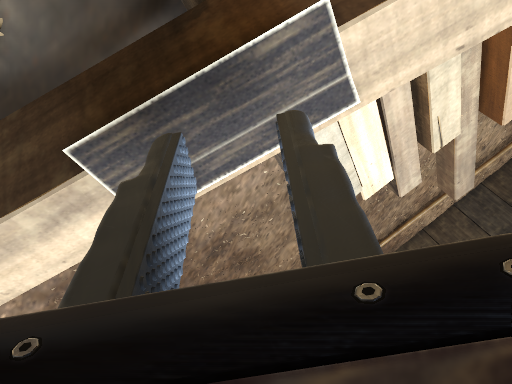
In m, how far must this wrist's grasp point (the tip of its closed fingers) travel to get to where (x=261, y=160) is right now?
0.067

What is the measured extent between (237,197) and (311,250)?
155.4 cm

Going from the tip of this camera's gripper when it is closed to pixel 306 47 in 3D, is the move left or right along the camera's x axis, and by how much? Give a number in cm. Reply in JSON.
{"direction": "right", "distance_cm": 2.9}

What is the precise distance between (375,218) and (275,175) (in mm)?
771

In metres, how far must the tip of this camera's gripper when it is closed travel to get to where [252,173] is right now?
1.427

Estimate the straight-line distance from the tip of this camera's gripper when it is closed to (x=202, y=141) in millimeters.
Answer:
46

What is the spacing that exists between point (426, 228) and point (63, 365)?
2.703 meters

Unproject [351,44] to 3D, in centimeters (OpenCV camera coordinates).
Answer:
(4.2, -6.5, 21.5)

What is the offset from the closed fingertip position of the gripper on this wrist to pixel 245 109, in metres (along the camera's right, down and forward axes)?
(0.003, -0.022, 0.036)

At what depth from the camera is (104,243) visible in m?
0.117

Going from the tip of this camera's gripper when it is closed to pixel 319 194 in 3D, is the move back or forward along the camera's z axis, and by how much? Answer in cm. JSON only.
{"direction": "back", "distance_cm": 6.8}

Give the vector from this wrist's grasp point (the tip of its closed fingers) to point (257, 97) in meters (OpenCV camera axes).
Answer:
(0.009, -0.027, 0.033)

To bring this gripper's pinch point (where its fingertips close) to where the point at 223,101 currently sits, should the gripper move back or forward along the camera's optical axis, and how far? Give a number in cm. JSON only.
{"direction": "forward", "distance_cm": 2.8}

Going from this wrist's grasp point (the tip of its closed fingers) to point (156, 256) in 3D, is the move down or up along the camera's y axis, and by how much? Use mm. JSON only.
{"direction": "down", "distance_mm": 31}

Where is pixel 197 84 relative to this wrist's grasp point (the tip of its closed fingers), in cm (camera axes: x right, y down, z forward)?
(-1.6, -2.9, 1.7)

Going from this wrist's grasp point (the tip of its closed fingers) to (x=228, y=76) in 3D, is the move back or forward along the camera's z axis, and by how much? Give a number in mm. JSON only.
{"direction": "forward", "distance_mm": 19}

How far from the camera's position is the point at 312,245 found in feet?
0.330

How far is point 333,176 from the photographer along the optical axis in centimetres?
12.5

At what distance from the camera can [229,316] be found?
0.228ft

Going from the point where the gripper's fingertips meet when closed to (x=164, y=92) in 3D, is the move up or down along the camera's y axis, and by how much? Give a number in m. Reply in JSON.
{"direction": "up", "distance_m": 0.025}
